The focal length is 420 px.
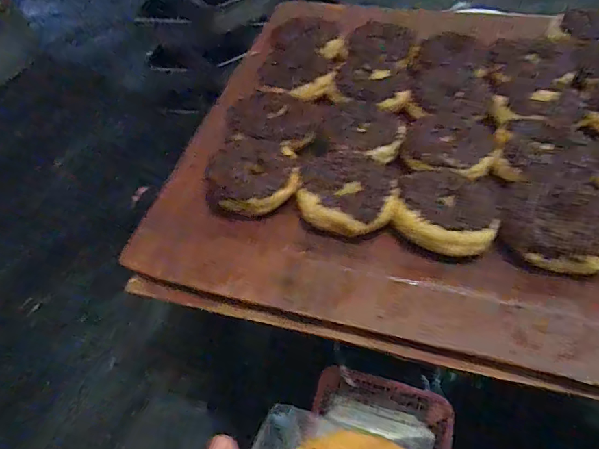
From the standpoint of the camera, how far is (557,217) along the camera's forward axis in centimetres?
36.9

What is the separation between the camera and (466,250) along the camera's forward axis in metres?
0.364

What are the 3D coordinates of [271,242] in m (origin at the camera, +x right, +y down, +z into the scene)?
(-0.027, 0.017, 0.399)

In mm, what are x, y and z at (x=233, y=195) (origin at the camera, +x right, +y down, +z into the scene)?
(-65, -29, 411)

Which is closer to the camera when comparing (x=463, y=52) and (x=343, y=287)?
(x=343, y=287)

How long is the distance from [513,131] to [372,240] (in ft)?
0.660

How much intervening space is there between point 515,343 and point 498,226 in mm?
99

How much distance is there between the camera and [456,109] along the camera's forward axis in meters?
0.479

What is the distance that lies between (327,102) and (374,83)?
0.069 meters

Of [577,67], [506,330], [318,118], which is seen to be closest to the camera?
[506,330]

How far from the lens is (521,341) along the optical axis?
1.087 feet

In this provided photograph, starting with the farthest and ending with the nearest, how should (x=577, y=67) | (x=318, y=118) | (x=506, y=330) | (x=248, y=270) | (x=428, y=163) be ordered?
(x=577, y=67) > (x=318, y=118) > (x=428, y=163) > (x=248, y=270) > (x=506, y=330)

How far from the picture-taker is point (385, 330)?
1.103ft

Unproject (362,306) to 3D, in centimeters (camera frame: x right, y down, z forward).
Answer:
(5.2, 6.8, 35.1)

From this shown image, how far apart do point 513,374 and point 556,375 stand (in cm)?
2.9

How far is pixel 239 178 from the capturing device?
0.420 meters

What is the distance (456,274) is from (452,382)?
0.407 m

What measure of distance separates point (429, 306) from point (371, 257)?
0.066m

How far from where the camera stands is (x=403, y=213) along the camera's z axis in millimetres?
374

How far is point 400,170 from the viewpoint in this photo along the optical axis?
41.7 centimetres

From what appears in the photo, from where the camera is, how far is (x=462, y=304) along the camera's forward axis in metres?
0.347

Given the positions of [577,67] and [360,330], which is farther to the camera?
[577,67]

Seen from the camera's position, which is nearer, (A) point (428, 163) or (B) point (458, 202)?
(B) point (458, 202)
